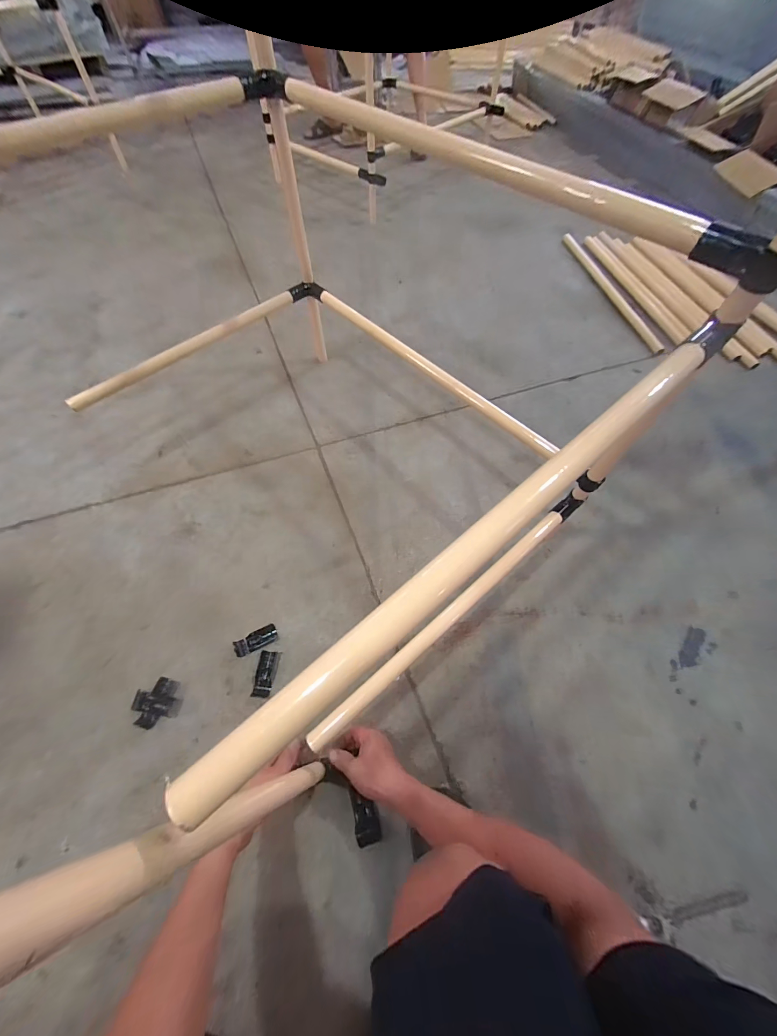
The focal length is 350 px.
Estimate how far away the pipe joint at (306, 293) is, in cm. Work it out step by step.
Endpoints: (288, 291), (324, 289)
Actual size ≈ 9.4 cm
Apparent size = sqrt((324 - 288)^2 + (291 - 289)^2) = 36 px
Depth = focal length * actual size / apparent size = 350 * 9.4 / 36 = 91.4 cm
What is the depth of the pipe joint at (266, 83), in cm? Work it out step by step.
Endpoints: (240, 82), (285, 82)
Actual size ≈ 8.1 cm
Apparent size = 285 - 240 = 45 px
Depth = focal length * actual size / apparent size = 350 * 8.1 / 45 = 63.0 cm
